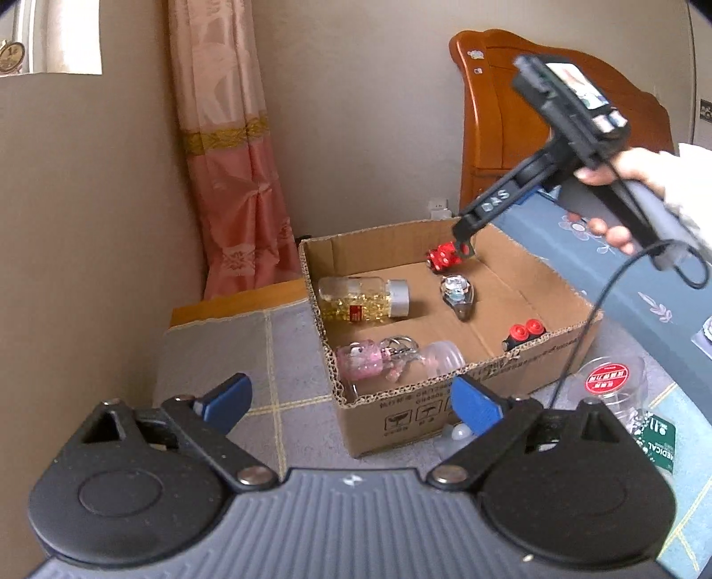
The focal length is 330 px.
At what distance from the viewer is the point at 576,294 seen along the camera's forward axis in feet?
0.899

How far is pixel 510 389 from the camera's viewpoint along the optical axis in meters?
0.253

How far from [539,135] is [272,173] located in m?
0.984

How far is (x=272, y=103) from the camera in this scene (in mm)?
928

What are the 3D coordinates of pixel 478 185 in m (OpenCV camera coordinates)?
(0.450, -0.406, 1.071)

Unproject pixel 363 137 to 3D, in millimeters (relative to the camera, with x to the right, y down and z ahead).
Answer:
(40, -569, 1071)

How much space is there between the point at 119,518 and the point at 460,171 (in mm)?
1397

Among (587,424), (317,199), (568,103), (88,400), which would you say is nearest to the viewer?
(587,424)

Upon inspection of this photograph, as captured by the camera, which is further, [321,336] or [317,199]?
[317,199]

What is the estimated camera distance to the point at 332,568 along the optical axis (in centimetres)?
3.6

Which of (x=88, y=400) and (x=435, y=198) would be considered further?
(x=435, y=198)

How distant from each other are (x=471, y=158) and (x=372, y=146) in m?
0.355

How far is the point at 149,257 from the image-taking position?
1.568 ft

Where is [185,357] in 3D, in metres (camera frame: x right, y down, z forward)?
(-0.188, 0.065, 0.338)

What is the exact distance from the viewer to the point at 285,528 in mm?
43

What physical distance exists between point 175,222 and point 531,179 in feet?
2.235

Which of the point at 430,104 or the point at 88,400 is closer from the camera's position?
the point at 88,400

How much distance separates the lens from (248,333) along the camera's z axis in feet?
1.214

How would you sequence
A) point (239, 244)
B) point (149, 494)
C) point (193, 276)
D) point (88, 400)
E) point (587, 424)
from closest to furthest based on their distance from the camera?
point (149, 494) → point (587, 424) → point (88, 400) → point (193, 276) → point (239, 244)

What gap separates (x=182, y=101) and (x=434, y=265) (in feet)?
2.195

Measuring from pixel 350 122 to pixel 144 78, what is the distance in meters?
0.733

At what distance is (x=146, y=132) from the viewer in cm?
47.9

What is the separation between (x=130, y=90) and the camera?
1.266 feet
